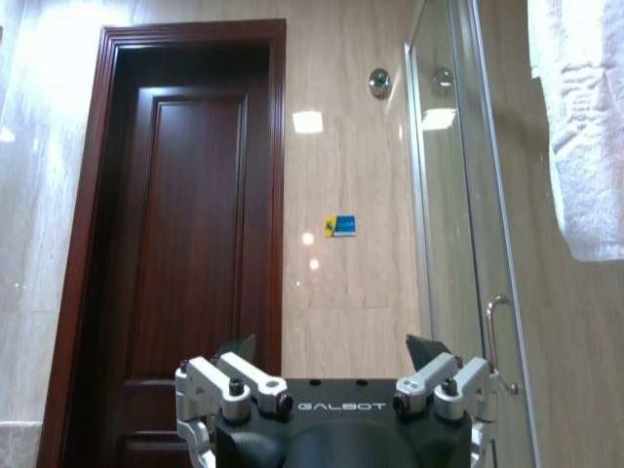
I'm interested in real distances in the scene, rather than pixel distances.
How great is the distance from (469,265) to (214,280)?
935 millimetres

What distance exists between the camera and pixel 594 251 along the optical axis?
1.425ft

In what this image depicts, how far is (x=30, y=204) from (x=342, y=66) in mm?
1345

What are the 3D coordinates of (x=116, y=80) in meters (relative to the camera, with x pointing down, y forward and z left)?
(-0.519, 1.380, 0.874)

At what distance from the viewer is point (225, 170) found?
1379mm

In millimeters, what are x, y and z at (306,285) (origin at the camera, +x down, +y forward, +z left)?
(133, 1183, 31)

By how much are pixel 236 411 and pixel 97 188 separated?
1433mm

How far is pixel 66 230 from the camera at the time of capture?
1.232 meters

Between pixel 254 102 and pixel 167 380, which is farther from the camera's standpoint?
pixel 254 102

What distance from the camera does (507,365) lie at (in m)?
0.701

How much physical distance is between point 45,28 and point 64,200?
0.641m

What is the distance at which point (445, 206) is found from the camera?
105.2 cm

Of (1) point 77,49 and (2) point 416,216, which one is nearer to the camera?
(2) point 416,216

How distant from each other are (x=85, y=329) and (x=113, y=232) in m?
0.313

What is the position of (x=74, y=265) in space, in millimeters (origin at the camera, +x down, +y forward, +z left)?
(80, 1181, 908)

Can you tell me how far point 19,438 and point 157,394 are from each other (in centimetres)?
42.3

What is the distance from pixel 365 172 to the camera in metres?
1.272

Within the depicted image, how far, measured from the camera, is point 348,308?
3.844ft

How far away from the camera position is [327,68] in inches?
53.55

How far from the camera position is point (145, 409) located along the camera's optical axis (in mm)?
1185
